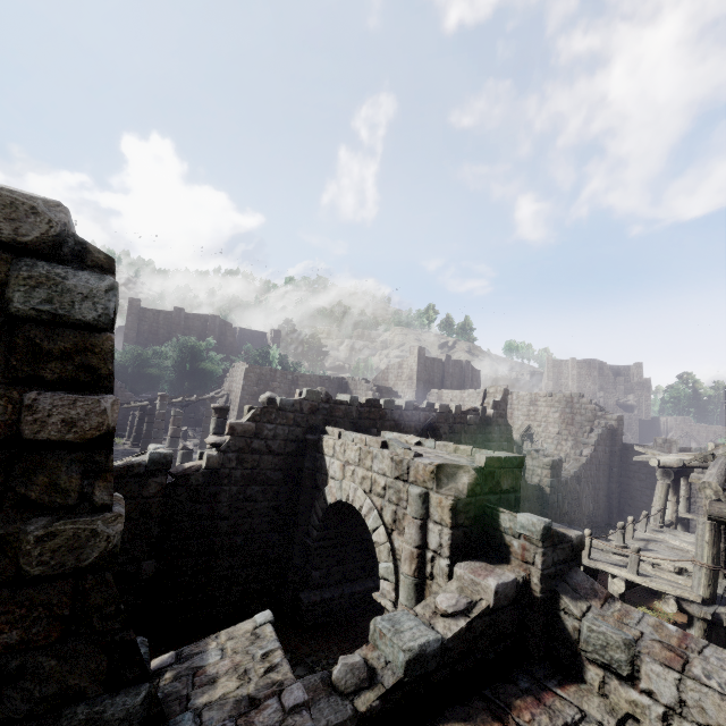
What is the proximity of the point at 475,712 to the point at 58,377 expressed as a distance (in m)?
5.96

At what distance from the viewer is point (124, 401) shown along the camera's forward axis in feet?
107

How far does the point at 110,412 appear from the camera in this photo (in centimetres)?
291

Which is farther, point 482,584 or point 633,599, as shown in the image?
point 633,599

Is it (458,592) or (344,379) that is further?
(344,379)

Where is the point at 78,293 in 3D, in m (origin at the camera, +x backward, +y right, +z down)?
(-2.82, -2.21, -0.54)

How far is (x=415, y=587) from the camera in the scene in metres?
6.45

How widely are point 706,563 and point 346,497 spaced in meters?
8.37

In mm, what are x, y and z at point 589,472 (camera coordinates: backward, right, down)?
(-23328, 14544, 7035)

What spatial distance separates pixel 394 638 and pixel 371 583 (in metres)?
6.42

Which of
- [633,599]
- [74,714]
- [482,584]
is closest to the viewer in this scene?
[74,714]

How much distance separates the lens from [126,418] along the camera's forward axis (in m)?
32.6

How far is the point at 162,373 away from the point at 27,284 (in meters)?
39.9

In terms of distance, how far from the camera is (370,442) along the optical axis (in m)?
8.41

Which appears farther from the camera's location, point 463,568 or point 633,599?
point 633,599

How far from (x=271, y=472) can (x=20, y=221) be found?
844cm

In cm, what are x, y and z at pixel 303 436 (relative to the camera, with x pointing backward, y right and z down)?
(-1070, -176, 216)

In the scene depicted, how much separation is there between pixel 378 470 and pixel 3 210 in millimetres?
7022

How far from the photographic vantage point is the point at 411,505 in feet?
22.1

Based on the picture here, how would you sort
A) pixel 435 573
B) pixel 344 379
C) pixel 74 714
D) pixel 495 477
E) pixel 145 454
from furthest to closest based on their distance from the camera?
1. pixel 344 379
2. pixel 145 454
3. pixel 495 477
4. pixel 435 573
5. pixel 74 714

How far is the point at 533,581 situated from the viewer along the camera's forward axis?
227 inches

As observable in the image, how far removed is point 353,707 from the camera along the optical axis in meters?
4.11

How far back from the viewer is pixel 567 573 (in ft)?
20.0
